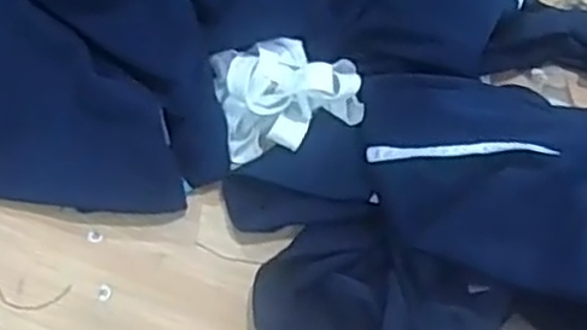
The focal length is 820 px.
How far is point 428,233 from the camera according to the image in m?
0.53

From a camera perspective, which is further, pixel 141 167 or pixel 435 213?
pixel 141 167

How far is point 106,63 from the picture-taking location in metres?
0.58

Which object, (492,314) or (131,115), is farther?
(131,115)

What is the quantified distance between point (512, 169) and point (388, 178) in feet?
0.29

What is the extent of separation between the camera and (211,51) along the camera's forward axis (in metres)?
0.61

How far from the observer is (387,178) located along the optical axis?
57.0 cm

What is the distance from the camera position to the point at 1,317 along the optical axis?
55.8 centimetres

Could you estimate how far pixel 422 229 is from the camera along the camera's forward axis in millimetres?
537

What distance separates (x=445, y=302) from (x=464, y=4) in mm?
241

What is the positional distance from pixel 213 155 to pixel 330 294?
13.5 centimetres

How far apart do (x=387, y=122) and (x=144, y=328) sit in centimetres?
21.6

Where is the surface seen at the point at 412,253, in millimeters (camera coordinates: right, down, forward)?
(77, 57, 531)

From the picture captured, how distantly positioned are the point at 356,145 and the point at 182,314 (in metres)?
0.17

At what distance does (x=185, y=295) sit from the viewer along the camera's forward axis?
22.22 inches

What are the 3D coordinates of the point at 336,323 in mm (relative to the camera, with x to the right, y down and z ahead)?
(28, 102, 537)

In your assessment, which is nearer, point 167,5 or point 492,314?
point 492,314

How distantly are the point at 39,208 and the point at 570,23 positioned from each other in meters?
0.44

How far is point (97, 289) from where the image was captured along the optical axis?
0.57 meters

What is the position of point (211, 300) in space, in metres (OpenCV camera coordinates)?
(-0.054, 0.090, 0.561)

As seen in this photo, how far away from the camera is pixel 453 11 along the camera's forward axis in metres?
0.63
